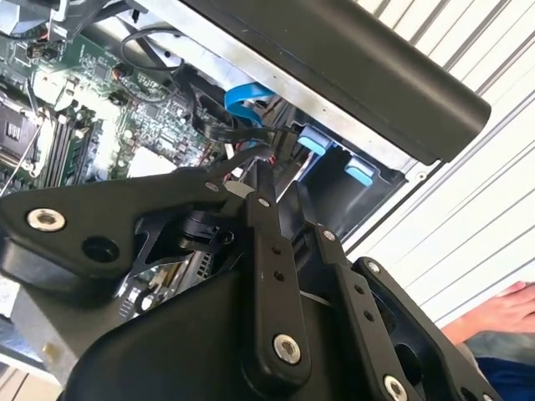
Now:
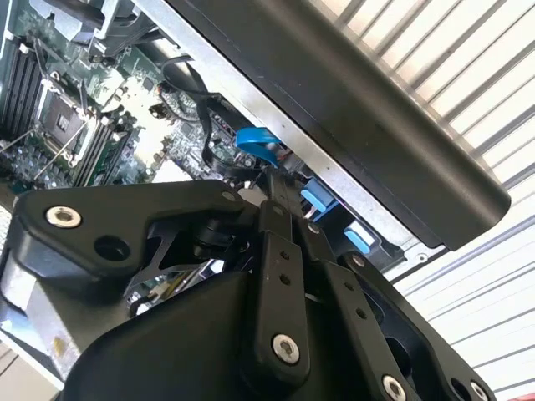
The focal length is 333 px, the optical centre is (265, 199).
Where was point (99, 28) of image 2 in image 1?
[56, 9]
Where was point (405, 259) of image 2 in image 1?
[407, 181]
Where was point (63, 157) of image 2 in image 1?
[22, 168]
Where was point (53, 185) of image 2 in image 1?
hidden
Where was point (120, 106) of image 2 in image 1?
[74, 101]
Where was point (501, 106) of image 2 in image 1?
[452, 30]
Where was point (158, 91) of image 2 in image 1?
[115, 76]
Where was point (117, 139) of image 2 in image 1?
[80, 136]
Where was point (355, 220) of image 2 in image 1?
[353, 157]
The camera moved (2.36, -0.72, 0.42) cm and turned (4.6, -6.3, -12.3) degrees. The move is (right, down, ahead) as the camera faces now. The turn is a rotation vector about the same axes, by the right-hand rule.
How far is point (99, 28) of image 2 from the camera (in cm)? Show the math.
Same point in image 1: (56, 9)
Lens distortion: small
With the camera's turn undone = (56, 9) rotated by (-4.6, 6.3, 12.3) degrees = (149, 19)
Disparity in x = 149 − 99 = 50 px
Pixels from centre = 149 − 265 = -116 px
Depth = (focal length × move right − pixels from centre × move ahead) / disparity = (333 × 2.36 − (-116) × 0.42) / 50 = (785.88 − (-48.72)) / 50 = 834.6 / 50 = 16.7 cm
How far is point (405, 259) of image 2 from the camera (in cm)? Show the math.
Same point in image 1: (407, 181)
Lens distortion: small
With the camera's turn undone = (407, 181) rotated by (-4.6, 6.3, 12.3) degrees = (450, 244)
Disparity in x = 450 − 405 = 45 px
Pixels from centre = 450 − 265 = 185 px
Depth = (focal length × move right − pixels from centre × move ahead) / disparity = (333 × 2.36 − 185 × 0.42) / 45 = (785.88 − 77.7) / 45 = 708.18 / 45 = 15.7 cm
